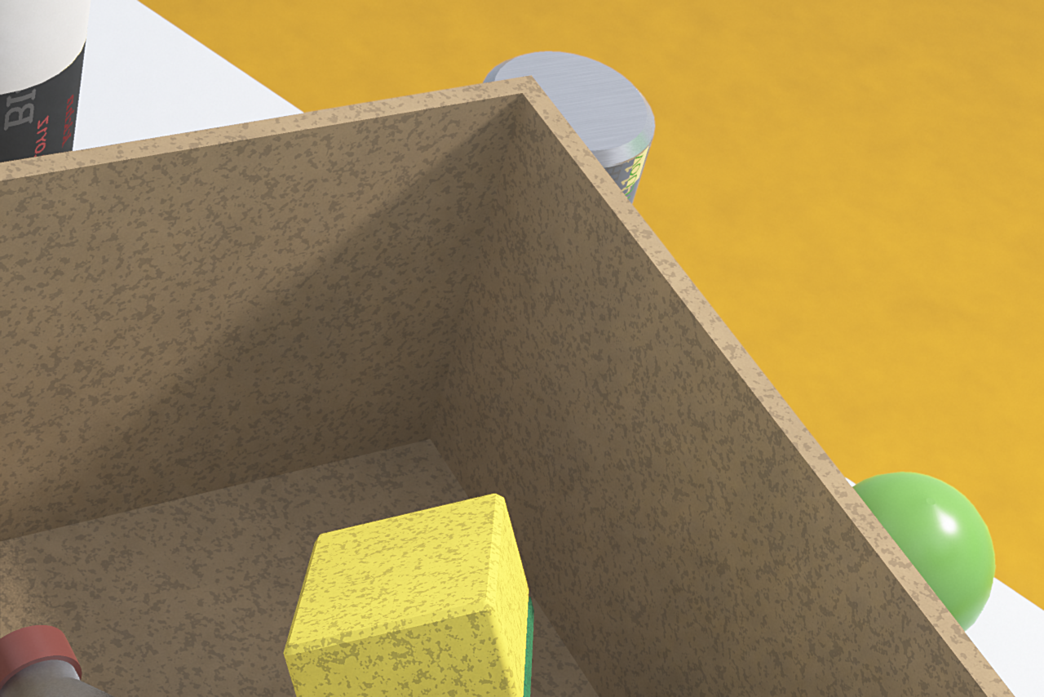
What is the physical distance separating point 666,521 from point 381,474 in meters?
0.155

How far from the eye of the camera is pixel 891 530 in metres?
0.910

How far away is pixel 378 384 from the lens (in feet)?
3.082

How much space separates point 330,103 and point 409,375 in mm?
1638

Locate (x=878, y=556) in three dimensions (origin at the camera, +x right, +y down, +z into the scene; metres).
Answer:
(0.103, 0.060, 0.742)

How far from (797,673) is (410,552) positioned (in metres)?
0.130

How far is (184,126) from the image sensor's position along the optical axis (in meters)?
1.087

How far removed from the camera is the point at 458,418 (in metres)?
0.954

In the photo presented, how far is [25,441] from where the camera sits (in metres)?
0.867

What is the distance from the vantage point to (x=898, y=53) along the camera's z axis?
283.4cm

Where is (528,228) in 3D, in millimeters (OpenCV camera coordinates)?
(2, -41, 882)

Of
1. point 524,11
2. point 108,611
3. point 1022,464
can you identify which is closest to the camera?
point 108,611

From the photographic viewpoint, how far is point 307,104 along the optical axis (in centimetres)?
254.7

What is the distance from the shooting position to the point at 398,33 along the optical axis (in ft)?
8.741

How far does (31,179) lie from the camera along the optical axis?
2.577ft

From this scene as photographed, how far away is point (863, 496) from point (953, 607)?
5.1cm

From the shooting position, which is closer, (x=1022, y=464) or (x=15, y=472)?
(x=15, y=472)

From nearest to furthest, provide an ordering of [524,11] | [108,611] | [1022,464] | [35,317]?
[35,317] → [108,611] → [1022,464] → [524,11]

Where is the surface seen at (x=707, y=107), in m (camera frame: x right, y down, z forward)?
(0.193, -0.251, 2.685)

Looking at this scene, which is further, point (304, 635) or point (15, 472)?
point (15, 472)

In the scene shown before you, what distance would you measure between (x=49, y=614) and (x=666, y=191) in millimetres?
1734

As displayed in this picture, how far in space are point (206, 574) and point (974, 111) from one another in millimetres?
1999
